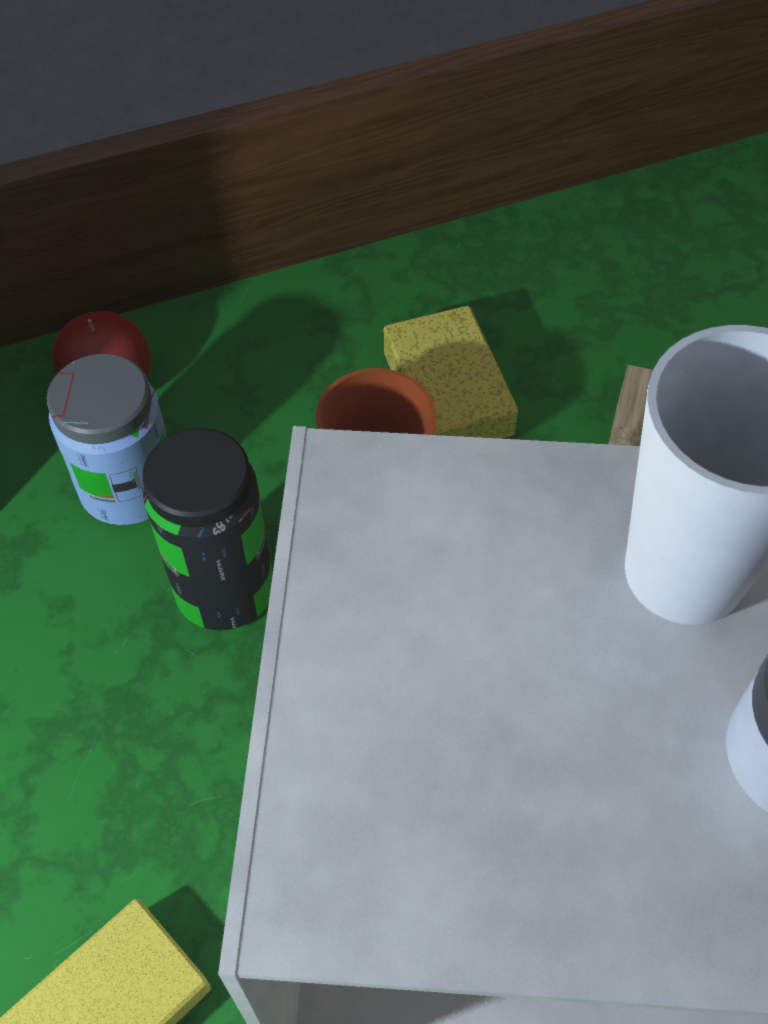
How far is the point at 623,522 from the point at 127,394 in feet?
1.221

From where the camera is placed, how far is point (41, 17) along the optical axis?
233.5cm

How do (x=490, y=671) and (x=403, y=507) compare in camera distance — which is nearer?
(x=490, y=671)

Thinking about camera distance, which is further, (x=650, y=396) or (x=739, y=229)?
(x=739, y=229)

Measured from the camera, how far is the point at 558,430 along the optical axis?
2.917ft

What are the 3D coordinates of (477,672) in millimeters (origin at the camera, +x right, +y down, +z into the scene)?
(37, 64, 484)

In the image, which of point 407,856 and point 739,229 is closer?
point 407,856

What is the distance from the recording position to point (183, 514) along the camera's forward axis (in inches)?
26.87

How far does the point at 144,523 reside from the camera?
0.848 m

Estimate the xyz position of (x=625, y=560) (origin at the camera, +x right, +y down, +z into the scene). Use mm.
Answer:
(101, 20, 508)

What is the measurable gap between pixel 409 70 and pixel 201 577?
406 millimetres

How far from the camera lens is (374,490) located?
53.0 centimetres

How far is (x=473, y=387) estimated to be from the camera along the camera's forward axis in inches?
33.99

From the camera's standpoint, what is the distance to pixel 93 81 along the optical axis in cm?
223.4

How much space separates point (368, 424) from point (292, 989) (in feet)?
1.243

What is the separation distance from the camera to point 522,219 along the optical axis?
39.54 inches

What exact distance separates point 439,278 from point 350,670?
0.549 meters
